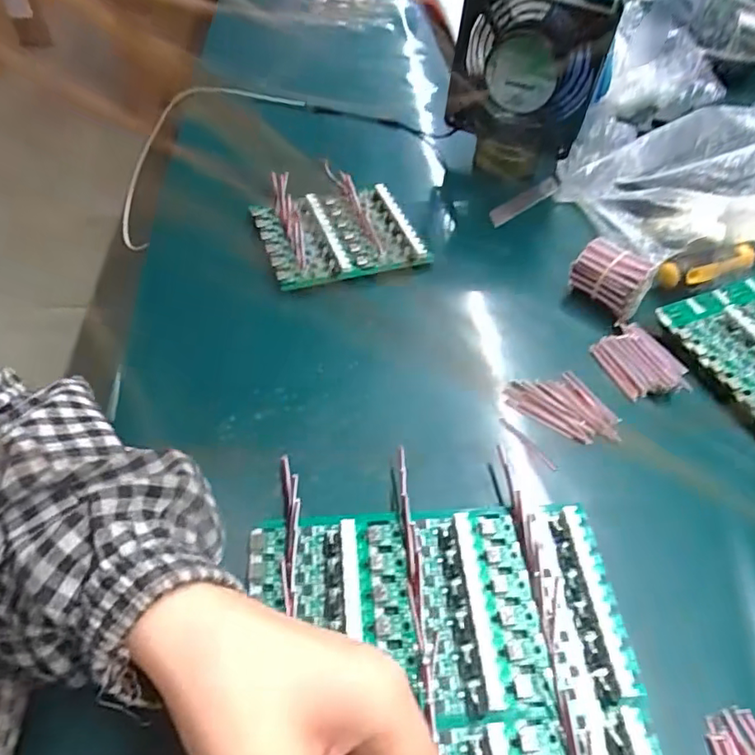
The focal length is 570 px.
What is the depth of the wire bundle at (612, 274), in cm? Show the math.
Edges: (579, 254), (643, 297)
Real size ≈ 5.9 cm
Size in pixels = sqrt((643 - 579)^2 + (297 - 254)^2) = 77 px
Depth = focal length * real size / size in pixels = 570 * 5.9 / 77 = 43.7 cm
